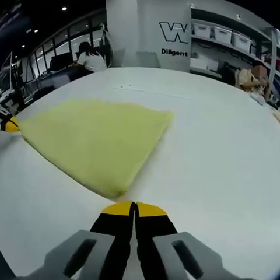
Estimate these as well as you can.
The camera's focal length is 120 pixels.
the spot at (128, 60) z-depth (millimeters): 1555
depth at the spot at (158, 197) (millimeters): 133
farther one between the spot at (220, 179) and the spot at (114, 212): spot at (220, 179)
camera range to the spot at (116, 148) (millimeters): 185
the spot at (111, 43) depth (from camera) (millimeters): 1858
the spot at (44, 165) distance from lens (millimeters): 162
